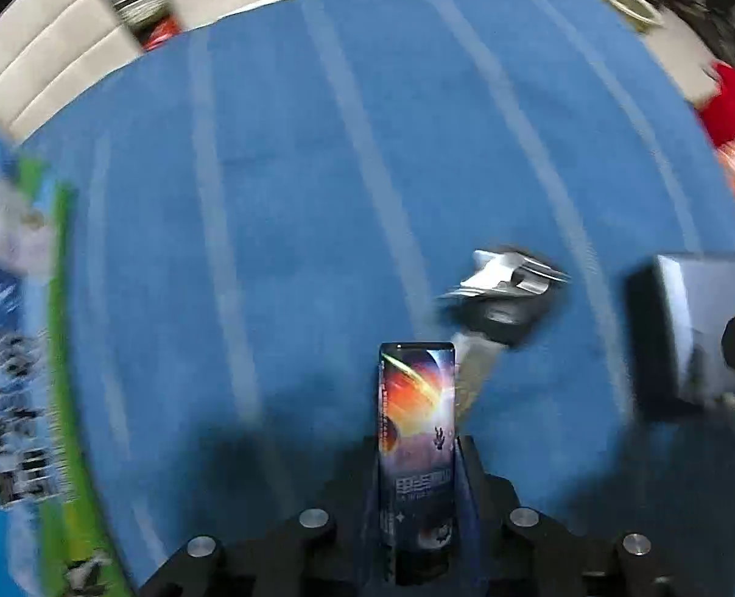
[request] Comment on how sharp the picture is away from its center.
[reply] Blurry, with visible motion blur
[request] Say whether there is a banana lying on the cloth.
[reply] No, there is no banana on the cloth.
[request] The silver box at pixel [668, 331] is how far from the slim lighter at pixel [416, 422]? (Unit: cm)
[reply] 10.1cm
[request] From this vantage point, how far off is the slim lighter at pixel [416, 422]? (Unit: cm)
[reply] 10.2cm
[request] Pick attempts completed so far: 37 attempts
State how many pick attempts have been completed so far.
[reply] 37 attempts
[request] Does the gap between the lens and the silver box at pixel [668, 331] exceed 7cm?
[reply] yep
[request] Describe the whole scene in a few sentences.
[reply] A dark gripper at the bottom of the view holds an upright, slim rectangular item decorated with colorful space-themed artwork. Beneath it is a blue cloth with pale stripes, on which lie a metallic object with a dark part and a dark box-like object with a shiny face. A blue and green printed package is partly visible along the left edge.
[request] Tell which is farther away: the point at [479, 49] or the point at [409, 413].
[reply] the point at [479, 49]
